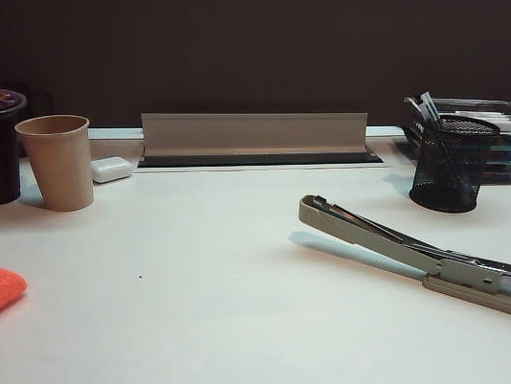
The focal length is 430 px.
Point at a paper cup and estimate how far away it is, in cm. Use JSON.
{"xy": [57, 161], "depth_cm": 47.7}
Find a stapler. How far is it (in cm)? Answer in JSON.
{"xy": [452, 269], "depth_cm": 38.4}
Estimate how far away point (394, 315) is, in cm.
36.2
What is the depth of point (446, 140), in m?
0.508
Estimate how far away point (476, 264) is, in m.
0.375
